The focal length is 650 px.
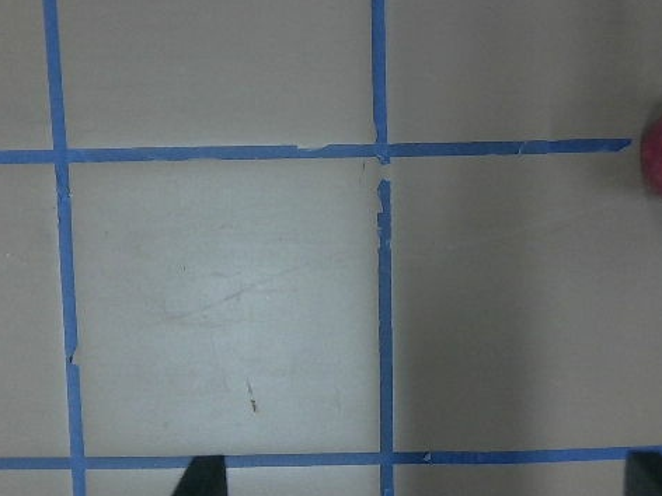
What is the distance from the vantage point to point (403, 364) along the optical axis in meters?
0.50

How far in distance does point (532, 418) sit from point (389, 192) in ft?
0.68

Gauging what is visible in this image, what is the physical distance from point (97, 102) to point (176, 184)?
0.08 metres

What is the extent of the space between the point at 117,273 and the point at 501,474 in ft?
1.10

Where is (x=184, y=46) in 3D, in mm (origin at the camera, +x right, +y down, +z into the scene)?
(-107, -148, 483)

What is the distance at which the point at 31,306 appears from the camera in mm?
513

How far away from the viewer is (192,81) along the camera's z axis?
485mm

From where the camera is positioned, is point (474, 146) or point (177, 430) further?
point (177, 430)

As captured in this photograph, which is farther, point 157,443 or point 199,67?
point 157,443

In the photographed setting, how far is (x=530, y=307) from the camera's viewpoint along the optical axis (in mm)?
490

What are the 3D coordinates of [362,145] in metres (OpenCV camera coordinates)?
(0.024, -0.077, 0.483)

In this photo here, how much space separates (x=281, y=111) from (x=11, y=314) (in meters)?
0.26

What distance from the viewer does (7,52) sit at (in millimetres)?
491

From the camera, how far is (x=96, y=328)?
513 millimetres

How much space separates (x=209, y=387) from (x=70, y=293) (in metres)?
0.13

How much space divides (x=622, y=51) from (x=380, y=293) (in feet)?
0.83

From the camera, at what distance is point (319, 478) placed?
20.33 inches

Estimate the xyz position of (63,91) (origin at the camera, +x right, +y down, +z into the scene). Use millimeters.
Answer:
(-197, -116, 492)

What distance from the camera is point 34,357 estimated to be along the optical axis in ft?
1.70

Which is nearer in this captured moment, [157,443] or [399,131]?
[399,131]

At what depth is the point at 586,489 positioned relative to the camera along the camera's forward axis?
19.84 inches
